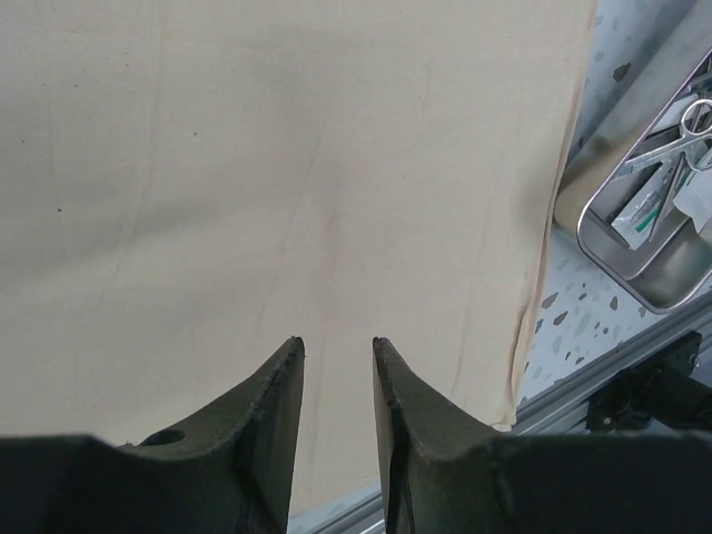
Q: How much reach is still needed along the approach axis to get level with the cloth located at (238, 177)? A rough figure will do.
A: ~4 inches
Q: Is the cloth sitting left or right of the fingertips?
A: Left
